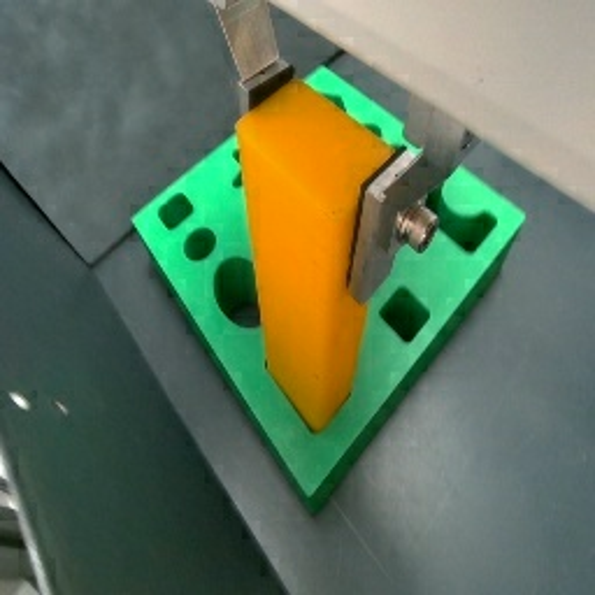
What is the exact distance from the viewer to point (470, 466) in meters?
0.26

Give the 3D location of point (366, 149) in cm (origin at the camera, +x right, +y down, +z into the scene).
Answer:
(2.5, -3.7, 11.8)

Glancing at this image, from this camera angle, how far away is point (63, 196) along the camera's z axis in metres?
0.34

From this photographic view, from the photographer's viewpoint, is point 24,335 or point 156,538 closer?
point 156,538

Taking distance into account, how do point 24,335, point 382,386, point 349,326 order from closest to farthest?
point 349,326
point 24,335
point 382,386

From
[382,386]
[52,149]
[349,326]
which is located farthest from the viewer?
[52,149]

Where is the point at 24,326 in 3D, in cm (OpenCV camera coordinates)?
(-14.7, 1.1, 19.9)

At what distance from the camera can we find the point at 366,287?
125mm

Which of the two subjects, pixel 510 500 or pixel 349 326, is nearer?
pixel 349 326

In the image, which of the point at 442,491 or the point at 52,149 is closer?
the point at 442,491

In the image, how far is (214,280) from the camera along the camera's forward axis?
11.23 inches

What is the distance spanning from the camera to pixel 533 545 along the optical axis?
232 millimetres

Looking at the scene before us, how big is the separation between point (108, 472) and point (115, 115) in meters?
0.29

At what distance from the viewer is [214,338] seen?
259mm

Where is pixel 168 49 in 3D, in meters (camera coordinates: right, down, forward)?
(-0.127, -0.196, 0.376)

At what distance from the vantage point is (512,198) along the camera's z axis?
35.2cm

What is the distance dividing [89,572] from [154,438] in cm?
11.1

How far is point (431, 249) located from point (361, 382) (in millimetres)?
99

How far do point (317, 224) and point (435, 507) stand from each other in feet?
0.66

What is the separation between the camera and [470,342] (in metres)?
0.29

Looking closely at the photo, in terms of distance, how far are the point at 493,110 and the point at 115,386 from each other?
0.24 metres

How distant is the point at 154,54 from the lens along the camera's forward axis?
370mm

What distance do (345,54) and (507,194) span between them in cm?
25.1
